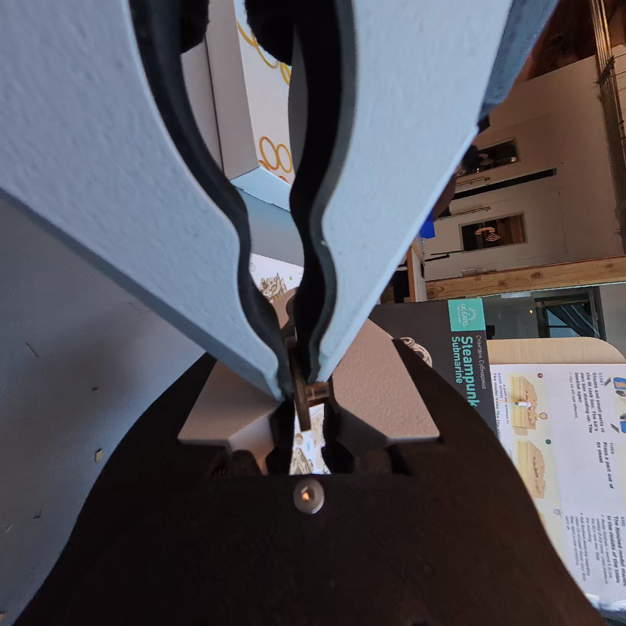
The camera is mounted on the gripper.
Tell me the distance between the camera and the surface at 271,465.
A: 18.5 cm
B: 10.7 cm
A

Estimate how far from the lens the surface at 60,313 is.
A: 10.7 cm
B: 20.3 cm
A

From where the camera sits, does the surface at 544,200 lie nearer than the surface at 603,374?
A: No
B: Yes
A

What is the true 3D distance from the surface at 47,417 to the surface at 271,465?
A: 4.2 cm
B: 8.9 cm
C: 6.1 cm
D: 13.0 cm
D

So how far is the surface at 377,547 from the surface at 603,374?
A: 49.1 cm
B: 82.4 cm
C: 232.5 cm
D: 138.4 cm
A

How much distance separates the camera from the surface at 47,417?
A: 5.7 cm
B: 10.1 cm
B

